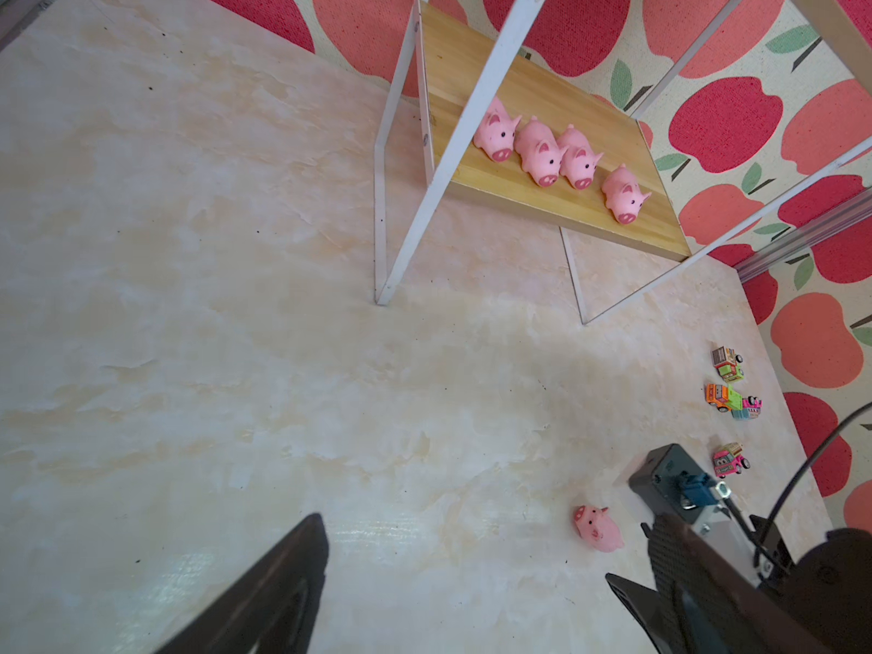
Input: The distance from the gripper fingertips to the pink pig seen at (x=598, y=530) is what?
(a) 31.8 cm
(b) 19.2 cm
Output: a
